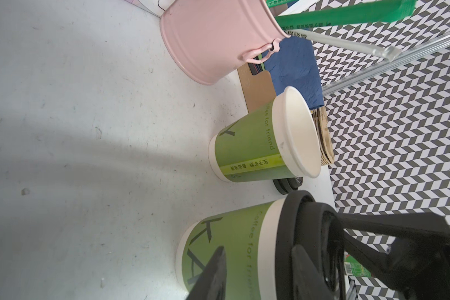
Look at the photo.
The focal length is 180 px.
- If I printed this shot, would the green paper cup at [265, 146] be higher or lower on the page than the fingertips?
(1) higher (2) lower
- (1) higher
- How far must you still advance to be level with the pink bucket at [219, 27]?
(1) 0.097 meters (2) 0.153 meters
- (2) 0.153 meters
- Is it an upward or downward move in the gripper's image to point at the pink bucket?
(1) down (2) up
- (2) up
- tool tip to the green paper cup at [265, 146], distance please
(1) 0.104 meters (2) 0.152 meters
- (1) 0.104 meters
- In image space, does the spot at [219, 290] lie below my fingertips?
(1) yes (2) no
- (1) yes
